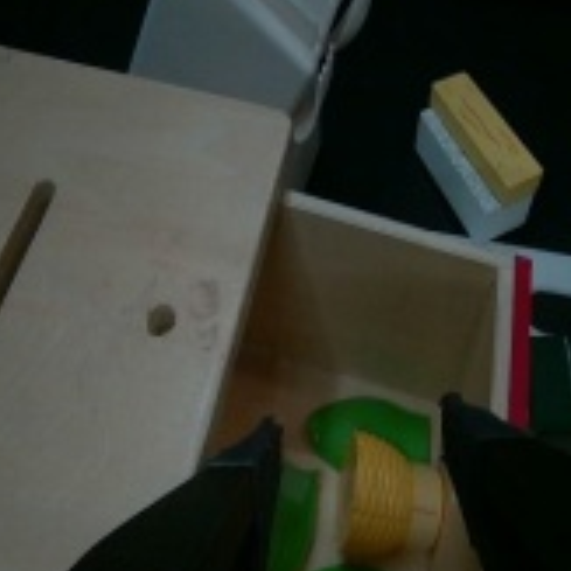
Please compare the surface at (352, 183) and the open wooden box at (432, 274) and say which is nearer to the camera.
open wooden box at (432, 274)

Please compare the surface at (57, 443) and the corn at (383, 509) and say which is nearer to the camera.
surface at (57, 443)

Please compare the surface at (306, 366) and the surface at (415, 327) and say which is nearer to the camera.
surface at (415, 327)

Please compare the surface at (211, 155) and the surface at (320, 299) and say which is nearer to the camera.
surface at (211, 155)

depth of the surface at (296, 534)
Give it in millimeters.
219

